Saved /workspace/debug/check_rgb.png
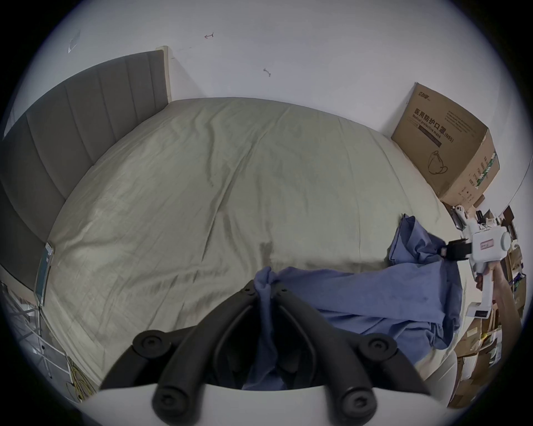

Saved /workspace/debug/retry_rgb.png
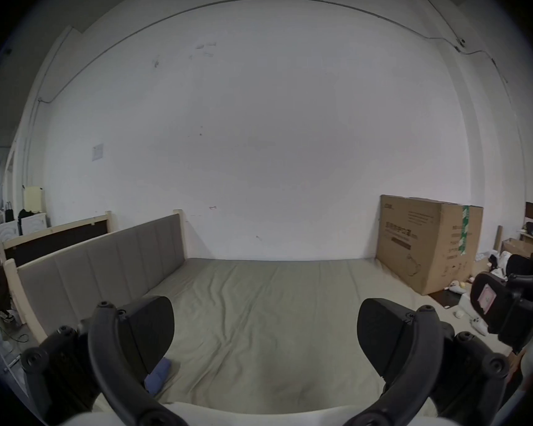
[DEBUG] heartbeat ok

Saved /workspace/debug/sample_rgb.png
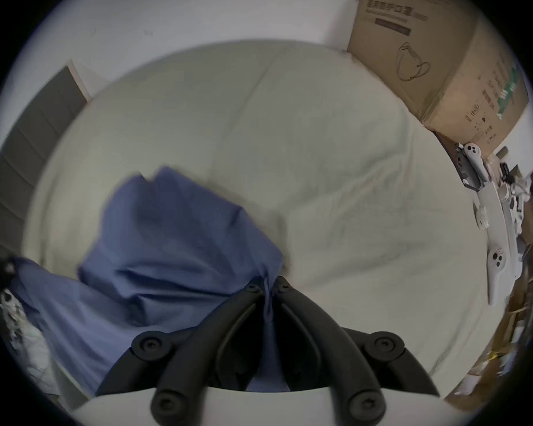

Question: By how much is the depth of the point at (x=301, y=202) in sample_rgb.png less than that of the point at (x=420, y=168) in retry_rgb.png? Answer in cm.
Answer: 93.5 centimetres

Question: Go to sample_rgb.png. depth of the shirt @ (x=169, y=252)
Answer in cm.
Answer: 11.7 centimetres

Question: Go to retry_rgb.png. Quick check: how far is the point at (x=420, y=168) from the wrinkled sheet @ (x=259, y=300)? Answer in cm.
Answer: 157.5 centimetres

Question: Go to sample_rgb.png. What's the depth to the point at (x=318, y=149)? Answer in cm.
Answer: 16.8 centimetres

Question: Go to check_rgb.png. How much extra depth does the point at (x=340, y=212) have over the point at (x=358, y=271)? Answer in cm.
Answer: 6.9 centimetres

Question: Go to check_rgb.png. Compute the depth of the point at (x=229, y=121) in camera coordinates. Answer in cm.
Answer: 47.6 centimetres

